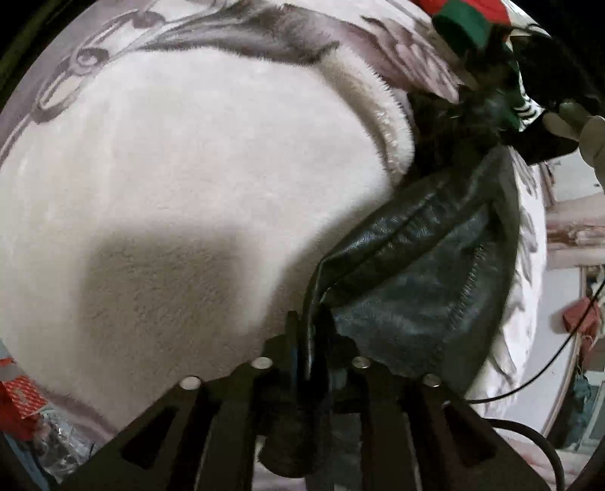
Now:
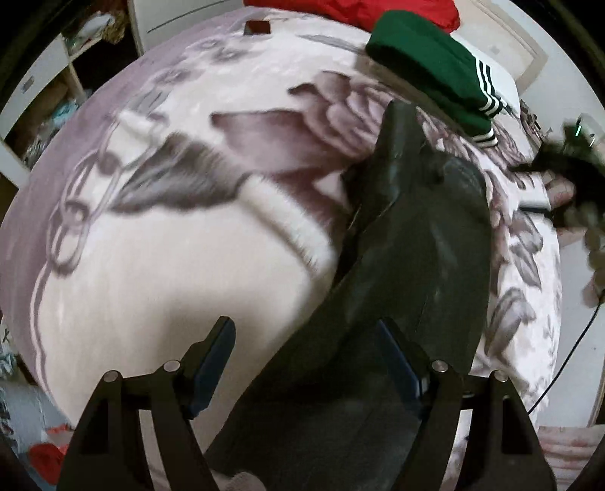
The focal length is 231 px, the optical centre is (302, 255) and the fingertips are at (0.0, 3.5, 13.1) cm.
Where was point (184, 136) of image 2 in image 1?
[261, 1]
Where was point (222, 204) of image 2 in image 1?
[296, 64]
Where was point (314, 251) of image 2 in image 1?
[396, 135]
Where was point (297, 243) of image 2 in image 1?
[381, 119]
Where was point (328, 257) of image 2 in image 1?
[405, 149]
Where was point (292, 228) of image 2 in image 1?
[379, 104]
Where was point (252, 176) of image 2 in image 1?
[341, 46]
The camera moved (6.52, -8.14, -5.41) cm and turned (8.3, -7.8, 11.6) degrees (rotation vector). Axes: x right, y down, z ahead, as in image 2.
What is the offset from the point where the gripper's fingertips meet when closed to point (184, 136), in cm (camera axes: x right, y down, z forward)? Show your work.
Same point in image 1: (261, 1)
Lens distortion: too large to triangulate
Estimated depth ~ 20.9 cm
Right of the camera ~ -13.3 cm
Down from the camera ~ -13.3 cm
Offset = (right, down, depth) - fingertips = (-13.3, -13.3, 20.9) - (0.0, 3.5, 13.1) = (-13.3, -16.8, 7.8) cm
Would closing now pinch that exact spot? no
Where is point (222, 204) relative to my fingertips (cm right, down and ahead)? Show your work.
Same point in image 1: (296, 64)
Lens distortion: too large to triangulate
Estimated depth ~ 21.7 cm
Right of the camera ~ -8.0 cm
Down from the camera ~ -5.1 cm
Offset = (right, down, depth) - fingertips = (-8.0, -5.1, 21.7) - (0.0, 3.5, 13.1) = (-8.0, -8.6, 8.6) cm
Would closing now pinch that exact spot? no
